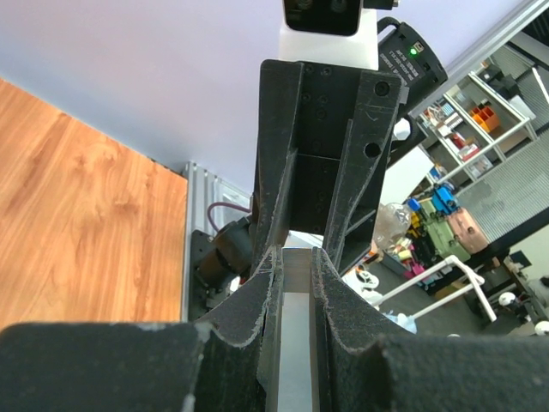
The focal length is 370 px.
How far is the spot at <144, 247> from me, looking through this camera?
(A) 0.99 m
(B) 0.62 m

(B) 0.62 m

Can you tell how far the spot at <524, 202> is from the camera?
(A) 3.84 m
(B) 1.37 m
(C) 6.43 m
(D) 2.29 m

(A) 3.84 m

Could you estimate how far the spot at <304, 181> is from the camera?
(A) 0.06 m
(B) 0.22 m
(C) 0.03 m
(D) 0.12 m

(B) 0.22 m

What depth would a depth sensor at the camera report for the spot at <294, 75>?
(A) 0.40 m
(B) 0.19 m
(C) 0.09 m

(B) 0.19 m

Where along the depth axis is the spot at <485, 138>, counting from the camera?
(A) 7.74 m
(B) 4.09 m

(B) 4.09 m

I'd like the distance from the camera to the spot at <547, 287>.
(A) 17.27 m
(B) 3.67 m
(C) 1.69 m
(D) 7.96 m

(B) 3.67 m

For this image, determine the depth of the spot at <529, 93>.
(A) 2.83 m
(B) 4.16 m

(B) 4.16 m

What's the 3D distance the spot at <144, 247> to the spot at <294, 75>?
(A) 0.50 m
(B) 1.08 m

(A) 0.50 m

